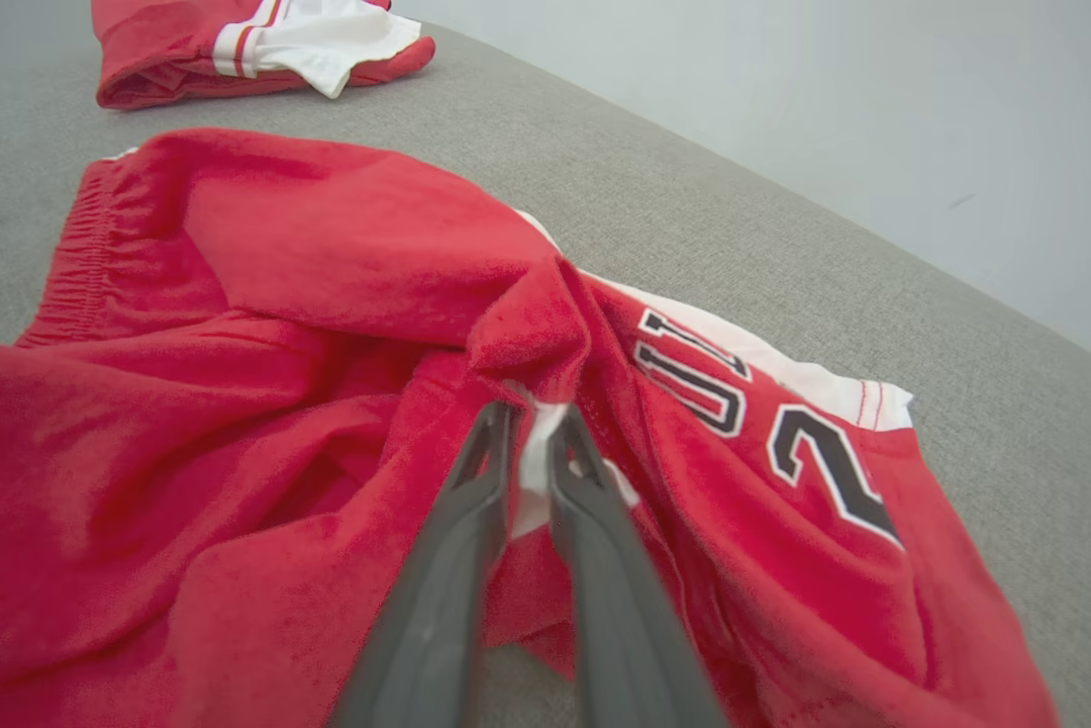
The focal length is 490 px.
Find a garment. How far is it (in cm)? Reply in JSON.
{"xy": [184, 47], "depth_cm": 24.6}
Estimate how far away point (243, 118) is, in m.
0.26
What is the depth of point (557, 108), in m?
0.31
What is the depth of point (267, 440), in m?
0.12
